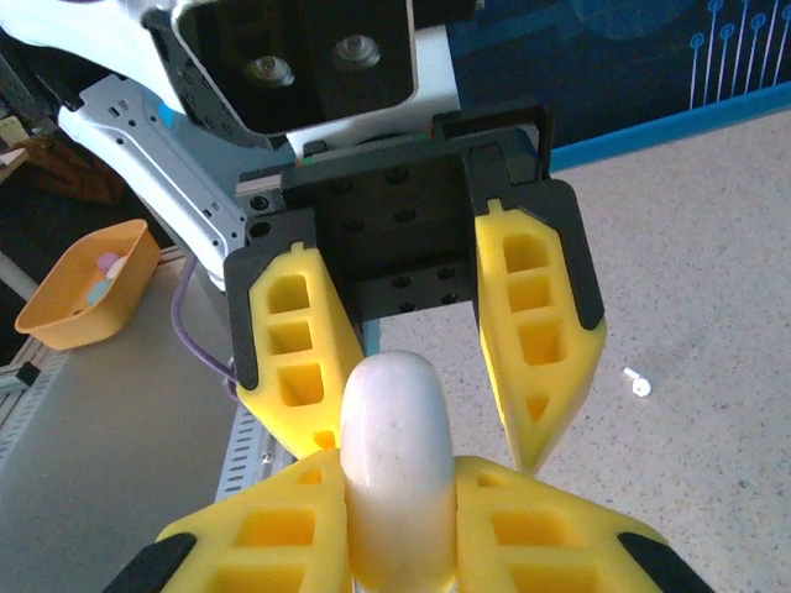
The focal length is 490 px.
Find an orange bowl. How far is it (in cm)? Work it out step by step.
Location: (87, 287)
Edge pixels: (51, 347), (145, 221)
Size in the image = sqrt((145 - 51)**2 + (347 - 221)**2) = 157 px
True size ~ 25.3 cm
Distance = focal length * true size / size in the image = 490 * 25.3 / 157 = 79.0 cm
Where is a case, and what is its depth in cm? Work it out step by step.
Location: (394, 446)
Edge pixels: (345, 474), (454, 470)
Size in the image = sqrt((454 - 345)**2 + (474 - 470)**2) = 109 px
True size ~ 1.8 cm
Distance = focal length * true size / size in the image = 490 * 1.8 / 109 = 8.1 cm
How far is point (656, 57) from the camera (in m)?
0.657
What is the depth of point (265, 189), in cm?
13.5
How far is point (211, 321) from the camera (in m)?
0.687
